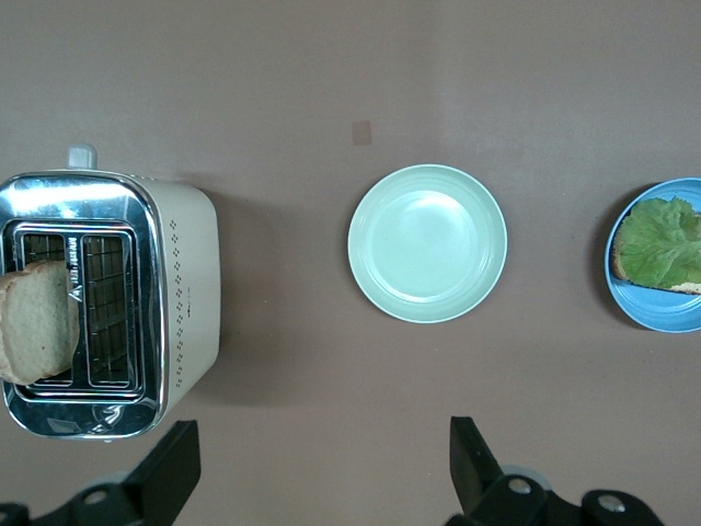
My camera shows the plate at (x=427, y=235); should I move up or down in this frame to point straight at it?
Up
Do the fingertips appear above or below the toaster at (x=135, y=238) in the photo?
Below
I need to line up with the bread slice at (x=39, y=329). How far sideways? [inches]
10.4 inches left
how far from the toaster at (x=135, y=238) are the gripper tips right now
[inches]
11.4 inches
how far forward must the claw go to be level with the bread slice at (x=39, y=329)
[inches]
7.9 inches
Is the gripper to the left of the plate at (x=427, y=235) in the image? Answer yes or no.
Yes
